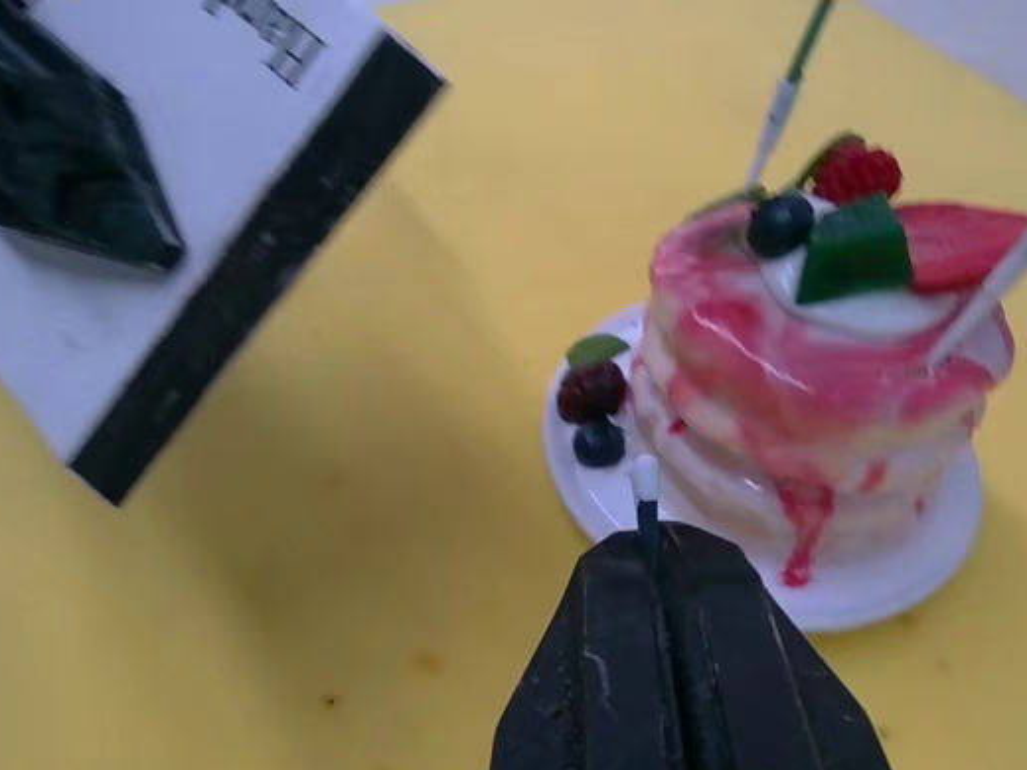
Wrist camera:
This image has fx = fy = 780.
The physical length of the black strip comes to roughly 7.9 centimetres.
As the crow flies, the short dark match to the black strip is 6.3 centimetres.
